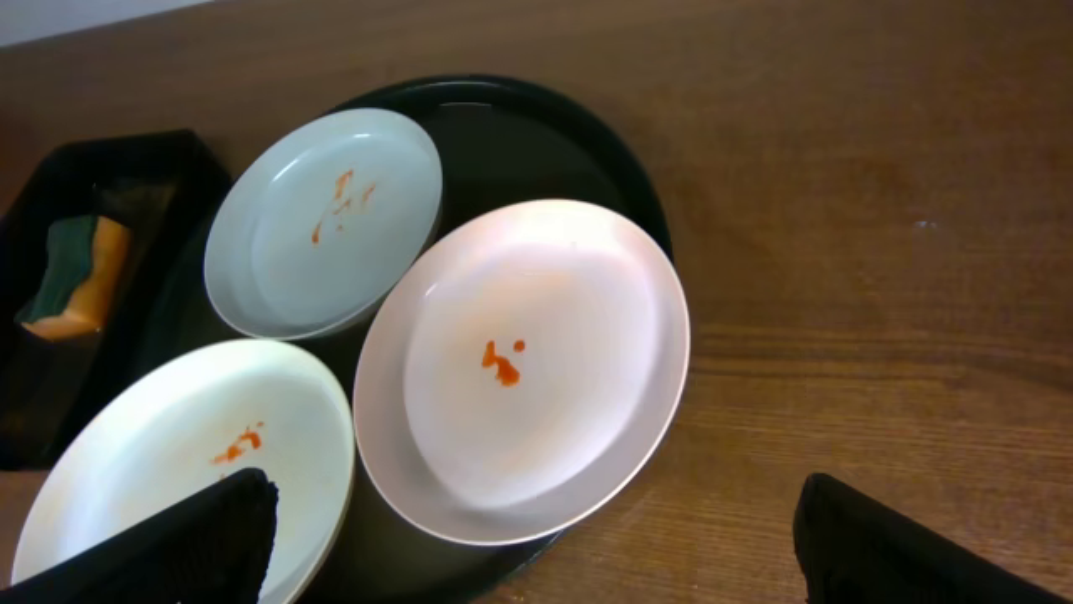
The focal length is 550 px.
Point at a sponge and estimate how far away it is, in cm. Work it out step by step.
Location: (64, 312)
Edge pixels: (52, 339), (99, 217)
Span in pixels = √((99 - 52)² + (339 - 217)²) = 131 px
Real span ≈ 10.4 cm
Distance = focal length × real span / span in pixels = 550 × 10.4 / 131 = 43.7 cm
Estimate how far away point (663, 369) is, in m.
0.251
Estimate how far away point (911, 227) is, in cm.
28.3
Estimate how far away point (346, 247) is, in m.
0.388
